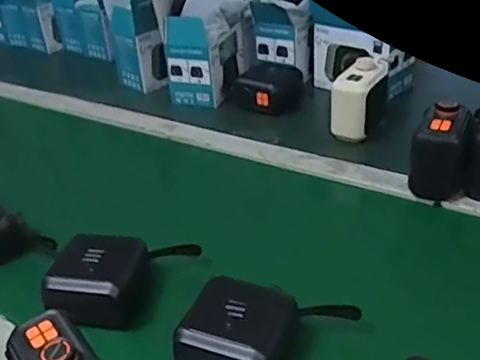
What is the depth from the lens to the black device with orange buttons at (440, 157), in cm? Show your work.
Opposite edges: (446, 100), (431, 200)
Real size parallel to the image plane ≈ 12.2 cm
Apparent size = √((446 − 431)² + (200 − 100)²) = 101 px
Focal length ≈ 570 px
Distance from the camera = focal length × real size / apparent size = 570 × 12.2 / 101 = 68.9 cm
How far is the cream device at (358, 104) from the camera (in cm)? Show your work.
Opposite edges: (361, 56), (357, 142)
Real size parallel to the image plane ≈ 12.5 cm
Apparent size = √((361 − 357)² + (142 − 56)²) = 86 px
Distance from the camera = focal length × real size / apparent size = 570 × 12.5 / 86 = 82.8 cm
